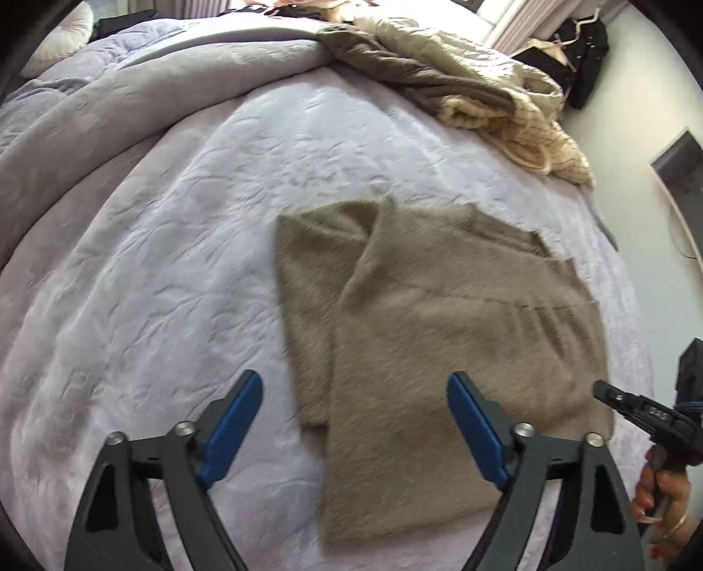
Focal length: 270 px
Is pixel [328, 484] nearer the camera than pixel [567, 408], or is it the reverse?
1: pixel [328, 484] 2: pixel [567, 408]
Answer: 1
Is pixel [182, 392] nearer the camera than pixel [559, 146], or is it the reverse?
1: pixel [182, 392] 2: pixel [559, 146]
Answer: 1
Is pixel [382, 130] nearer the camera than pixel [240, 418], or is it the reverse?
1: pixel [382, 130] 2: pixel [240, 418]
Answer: 2
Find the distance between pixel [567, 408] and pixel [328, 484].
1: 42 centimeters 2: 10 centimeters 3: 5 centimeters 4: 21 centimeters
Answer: 4
